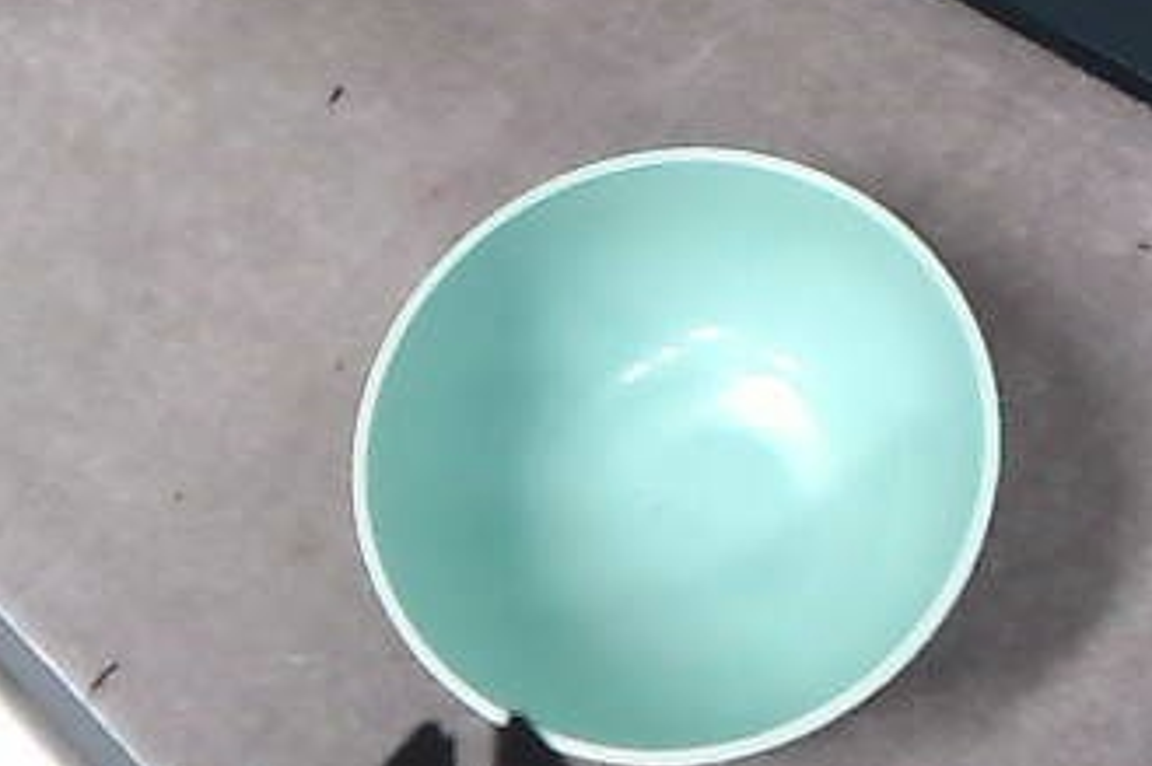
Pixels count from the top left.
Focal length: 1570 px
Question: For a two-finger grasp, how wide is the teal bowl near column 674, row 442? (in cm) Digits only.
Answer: 12.8

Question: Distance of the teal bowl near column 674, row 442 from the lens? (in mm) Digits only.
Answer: 350

